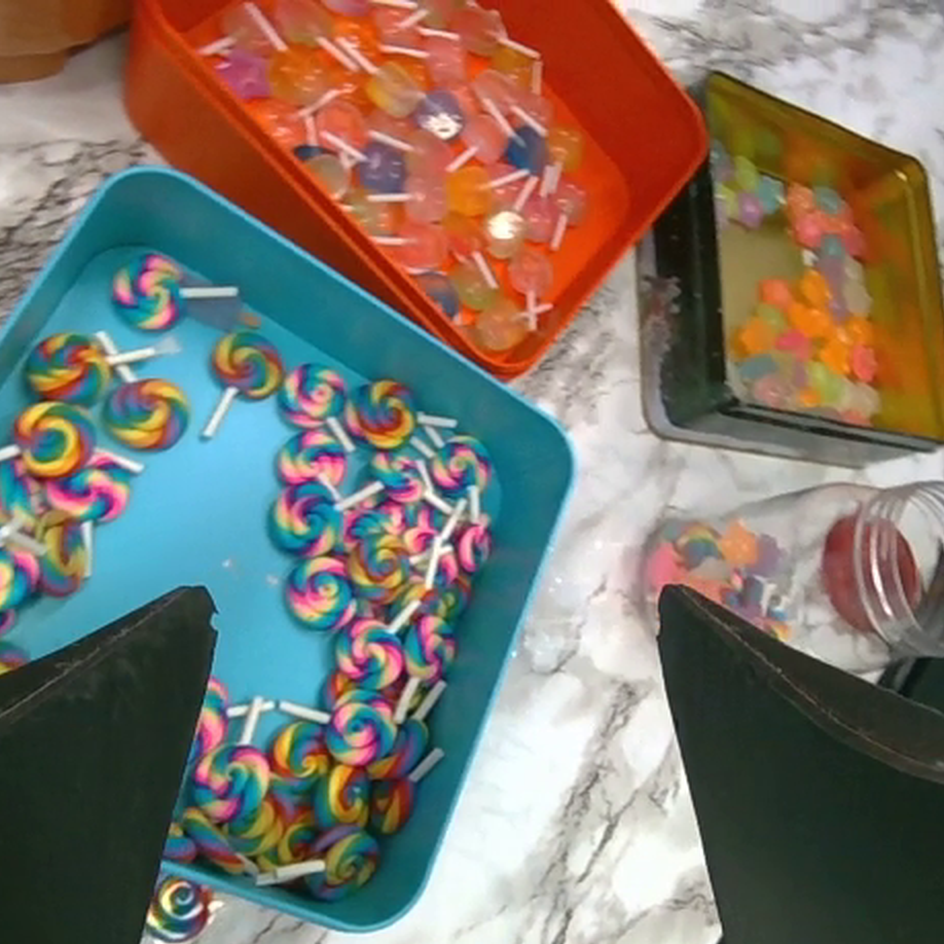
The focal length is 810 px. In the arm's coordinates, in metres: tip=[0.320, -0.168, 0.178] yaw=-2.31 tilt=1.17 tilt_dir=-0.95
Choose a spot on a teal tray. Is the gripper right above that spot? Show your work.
Teal tray: at (192, 529)
Going straight down, the gripper lands at: (249, 653)
Error right in the image ≈ -0.023 m
Error up in the image ≈ 0.043 m
Image right, in the arm's axes = (cos(yaw), sin(yaw)) = (cos(-2.31), sin(-2.31)) = (-0.674, -0.739)
Image up, in the arm's axes = (-sin(yaw), cos(yaw)) = (0.739, -0.674)
Move = error right × image right + error up × image up = -0.023 × (-0.674, -0.739) + 0.043 × (0.739, -0.674) = (0.047, -0.012) m
New position = tip + move = (0.320, -0.168) + (0.047, -0.012) = (0.367, -0.180) m
Length of the move = √(0.047² + (-0.012)²) = 0.049 m
Lined up (within 0.02 m)? 0.049 ≥ 0.02, so no
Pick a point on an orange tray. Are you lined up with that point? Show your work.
Orange tray: at (607, 83)
Going straight down, the gripper lands at: (249, 653)
Error right in the image ≈ 0.143 m
Error up in the image ≈ 0.269 m
Image right, in the arm's axes = (cos(yaw), sin(yaw)) = (cos(-2.31), sin(-2.31)) = (-0.674, -0.739)
Image up, in the arm's axes = (-sin(yaw), cos(yaw)) = (0.739, -0.674)
Move = error right × image right + error up × image up = 0.143 × (-0.674, -0.739) + 0.269 × (0.739, -0.674) = (0.102, -0.287) m
New position = tip + move = (0.320, -0.168) + (0.102, -0.287) = (0.422, -0.455) m
Length of the move = √(0.102² + (-0.287)²) = 0.305 m
Lined up (within 0.02 m)? 0.305 ≥ 0.02, so no
